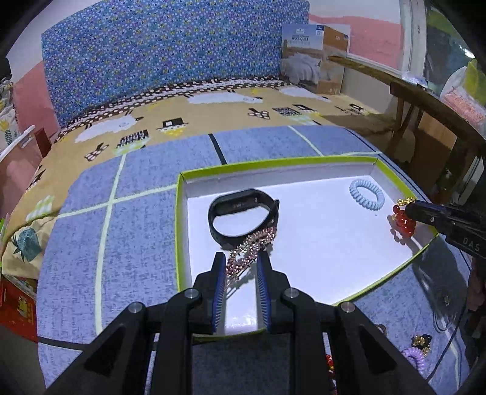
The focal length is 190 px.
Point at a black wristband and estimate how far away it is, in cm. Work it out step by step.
Position in the image: (242, 200)
Endpoints: (210, 231), (272, 198)
Apparent size = √((272 - 210)² + (231 - 198)²) = 70 px
Physical size ≈ 6.5 cm
Distance from the camera = focal length · physical size / apparent size = 190 · 6.5 / 70 = 17.6 cm
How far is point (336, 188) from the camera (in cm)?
21.5
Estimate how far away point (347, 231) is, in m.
0.170
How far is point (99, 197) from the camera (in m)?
0.201
